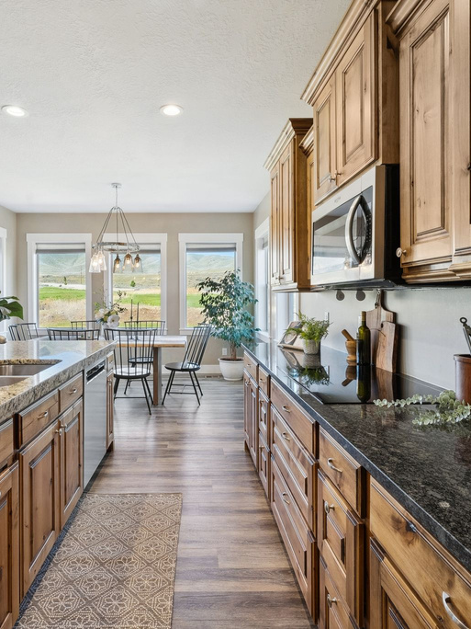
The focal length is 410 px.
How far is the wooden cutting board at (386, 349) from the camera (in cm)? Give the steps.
Opposite edges: (390, 321), (385, 370)
Real size ≈ 26.3 cm
Size in pixels = sqrt((390 - 385)^2 + (370 - 321)^2) = 49 px
Distance from the camera = focal length * real size / size in pixels = 410 * 26.3 / 49 = 220.1 cm
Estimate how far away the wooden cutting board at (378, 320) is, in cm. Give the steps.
Opposite edges: (382, 289), (371, 360)
Real size ≈ 41.0 cm
Size in pixels = sqrt((382 - 371)^2 + (360 - 289)^2) = 72 px
Distance from the camera = focal length * real size / size in pixels = 410 * 41.0 / 72 = 233.5 cm
